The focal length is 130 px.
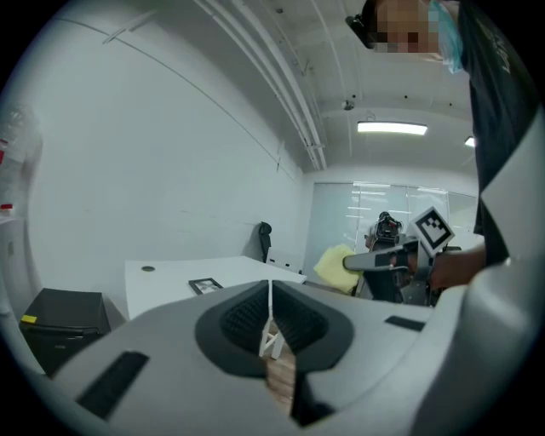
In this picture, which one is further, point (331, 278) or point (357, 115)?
point (357, 115)

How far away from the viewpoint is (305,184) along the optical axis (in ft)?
9.986

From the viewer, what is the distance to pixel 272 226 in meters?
1.986

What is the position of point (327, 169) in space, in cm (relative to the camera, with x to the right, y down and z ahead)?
(136.0, -118.5, 286.4)

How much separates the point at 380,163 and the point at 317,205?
182.8 centimetres

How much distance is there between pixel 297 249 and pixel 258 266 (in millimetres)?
2100

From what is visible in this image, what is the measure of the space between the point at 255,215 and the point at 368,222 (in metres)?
2.313

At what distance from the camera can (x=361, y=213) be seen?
94.41 inches

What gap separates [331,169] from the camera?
110.93 inches

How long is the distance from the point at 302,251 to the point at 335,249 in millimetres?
2732

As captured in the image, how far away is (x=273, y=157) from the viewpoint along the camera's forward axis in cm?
189.6

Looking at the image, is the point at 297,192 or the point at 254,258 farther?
the point at 297,192

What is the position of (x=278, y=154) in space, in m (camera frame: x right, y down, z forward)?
(0.113, -1.068, 2.006)

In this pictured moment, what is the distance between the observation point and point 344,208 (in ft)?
8.436

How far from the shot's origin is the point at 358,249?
2.302m

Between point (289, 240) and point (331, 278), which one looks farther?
point (289, 240)

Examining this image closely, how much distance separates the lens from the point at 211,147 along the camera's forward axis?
102.1 cm
